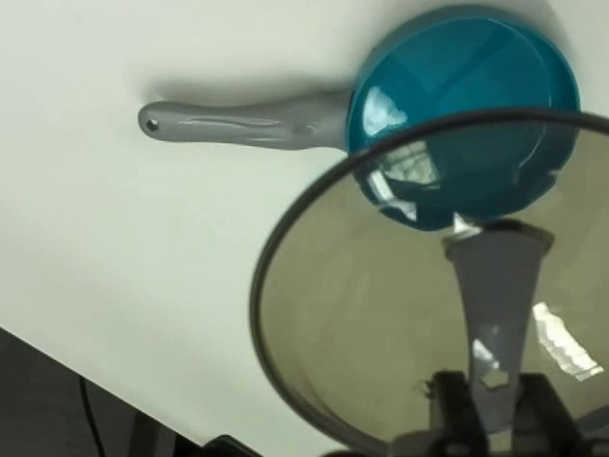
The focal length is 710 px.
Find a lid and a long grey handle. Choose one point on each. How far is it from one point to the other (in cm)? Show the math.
Lid: at (502, 309), depth ~ 17.0 cm
Long grey handle: at (296, 123), depth ~ 34.8 cm
Gap in the image plane ~ 11.6 cm
Depth gap = 34.8 - 17.0 = 17.8 cm
Straight-line distance = sqrt(gap in the image plane**2 + depth gap**2) = sqrt(11.6**2 + 17.8**2) = 21.2 cm
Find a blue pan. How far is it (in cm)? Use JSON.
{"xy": [463, 60], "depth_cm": 33.6}
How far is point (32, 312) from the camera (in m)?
0.442
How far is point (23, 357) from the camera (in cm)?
120.0
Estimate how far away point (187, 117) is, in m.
0.344
